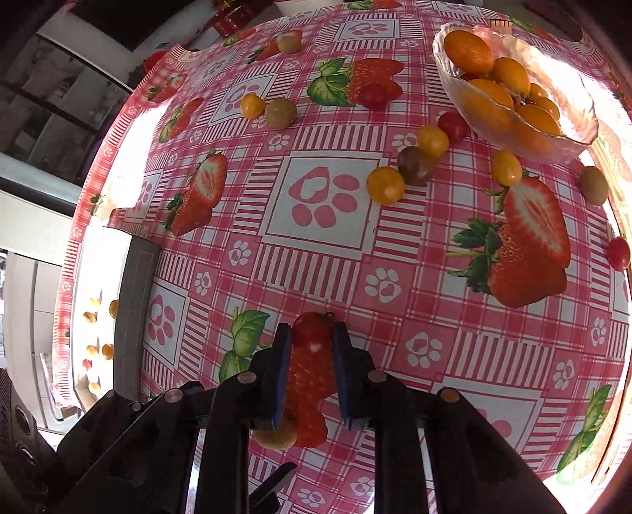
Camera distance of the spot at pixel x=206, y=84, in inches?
about 10.3 in
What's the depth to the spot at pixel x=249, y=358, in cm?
about 14.7 cm
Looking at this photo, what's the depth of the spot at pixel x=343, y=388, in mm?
about 84 mm
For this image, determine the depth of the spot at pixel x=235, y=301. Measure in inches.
about 6.2 in
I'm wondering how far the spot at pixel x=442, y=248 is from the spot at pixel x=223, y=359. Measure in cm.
about 15.5 cm
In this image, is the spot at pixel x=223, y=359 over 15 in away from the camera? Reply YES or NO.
NO
